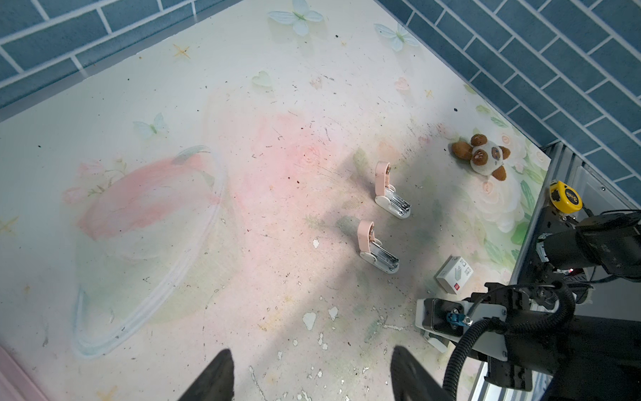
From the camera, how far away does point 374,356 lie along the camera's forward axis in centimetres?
31.8

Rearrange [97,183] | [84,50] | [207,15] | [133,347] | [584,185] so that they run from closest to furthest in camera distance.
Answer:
[133,347] → [97,183] → [84,50] → [207,15] → [584,185]

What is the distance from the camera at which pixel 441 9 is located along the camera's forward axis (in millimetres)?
615

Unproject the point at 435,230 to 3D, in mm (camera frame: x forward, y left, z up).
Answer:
(423, -199, -51)

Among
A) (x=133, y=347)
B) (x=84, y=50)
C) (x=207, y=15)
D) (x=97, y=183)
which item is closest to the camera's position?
(x=133, y=347)

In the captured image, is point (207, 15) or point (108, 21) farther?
point (207, 15)

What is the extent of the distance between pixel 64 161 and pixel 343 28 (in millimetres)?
541

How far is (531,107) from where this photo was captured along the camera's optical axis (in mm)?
621

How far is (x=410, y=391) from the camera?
2.77 inches

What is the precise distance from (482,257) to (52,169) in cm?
65.8

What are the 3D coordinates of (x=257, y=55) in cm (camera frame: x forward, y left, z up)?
(45.4, 11.7, 24.5)

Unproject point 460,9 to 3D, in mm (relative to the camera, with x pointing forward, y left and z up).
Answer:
(595, -317, 402)

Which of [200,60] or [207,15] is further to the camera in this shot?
[207,15]

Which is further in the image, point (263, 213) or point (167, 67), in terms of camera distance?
point (167, 67)

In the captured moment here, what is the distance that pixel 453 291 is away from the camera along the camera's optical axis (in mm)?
374

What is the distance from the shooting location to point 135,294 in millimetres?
268

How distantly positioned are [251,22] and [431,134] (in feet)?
1.341

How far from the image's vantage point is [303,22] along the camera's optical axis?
1.704ft

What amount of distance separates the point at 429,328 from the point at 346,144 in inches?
11.72

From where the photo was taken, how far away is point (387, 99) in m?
0.508

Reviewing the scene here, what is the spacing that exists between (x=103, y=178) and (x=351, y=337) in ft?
1.264

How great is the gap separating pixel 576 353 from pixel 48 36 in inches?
26.49

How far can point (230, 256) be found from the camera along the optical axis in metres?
0.313
